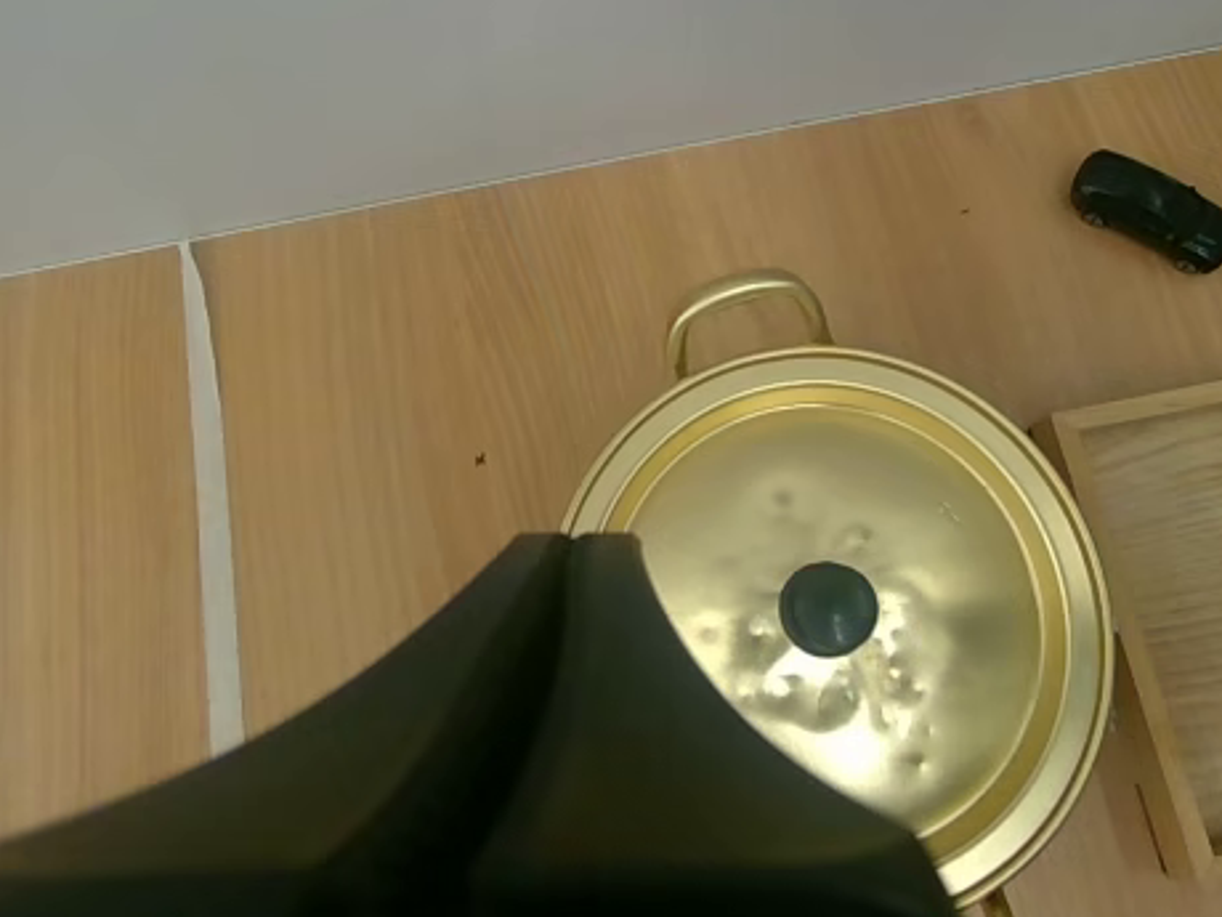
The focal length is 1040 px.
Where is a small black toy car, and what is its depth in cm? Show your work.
Location: (1154, 211)
Endpoints: (1137, 243), (1171, 176)
Size in the image = √((1171 - 1137)² + (243 - 176)²) = 75 px
True size ≈ 2.9 cm
Depth = focal length × true size / size in the image = 1040 × 2.9 / 75 = 40.2 cm
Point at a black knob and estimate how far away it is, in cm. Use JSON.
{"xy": [830, 612], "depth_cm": 29.2}
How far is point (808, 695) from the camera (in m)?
0.304
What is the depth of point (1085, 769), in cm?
29.6
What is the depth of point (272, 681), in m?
0.381
